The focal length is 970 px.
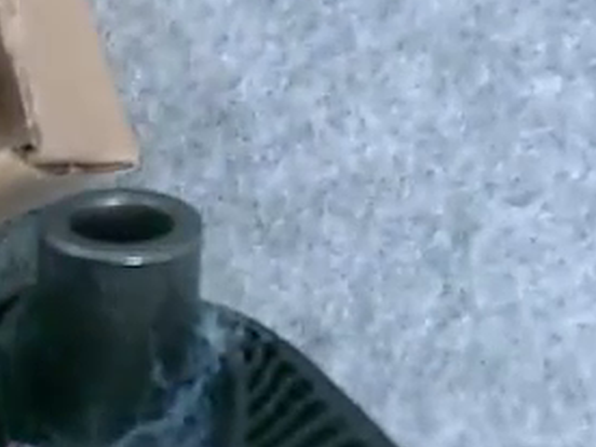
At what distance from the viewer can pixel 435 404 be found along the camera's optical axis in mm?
164

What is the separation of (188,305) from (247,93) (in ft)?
0.21

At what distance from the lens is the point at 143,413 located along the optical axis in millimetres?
107

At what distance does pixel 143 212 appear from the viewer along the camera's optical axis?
0.372ft

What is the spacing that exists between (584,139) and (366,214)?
35 millimetres

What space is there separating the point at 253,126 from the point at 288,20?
1.9cm

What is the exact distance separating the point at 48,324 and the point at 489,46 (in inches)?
3.46

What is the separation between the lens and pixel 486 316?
16.2cm

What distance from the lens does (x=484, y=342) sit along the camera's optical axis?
0.16m

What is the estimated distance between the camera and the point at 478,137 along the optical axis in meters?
0.16

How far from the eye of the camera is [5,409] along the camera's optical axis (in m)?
0.11

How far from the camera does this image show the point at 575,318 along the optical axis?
0.527 feet

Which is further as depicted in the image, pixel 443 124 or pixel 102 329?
pixel 443 124

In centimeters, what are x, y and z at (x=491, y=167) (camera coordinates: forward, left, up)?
(16.0, -3.1, 0.9)

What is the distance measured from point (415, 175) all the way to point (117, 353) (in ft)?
0.24

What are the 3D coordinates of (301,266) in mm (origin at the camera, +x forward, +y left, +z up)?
(166, 0, -7)

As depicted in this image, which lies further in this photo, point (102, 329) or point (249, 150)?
point (249, 150)

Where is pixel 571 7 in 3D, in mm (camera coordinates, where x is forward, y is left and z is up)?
(157, -42, 34)

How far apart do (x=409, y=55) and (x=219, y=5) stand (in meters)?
0.03

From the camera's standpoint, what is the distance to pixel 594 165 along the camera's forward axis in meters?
0.16
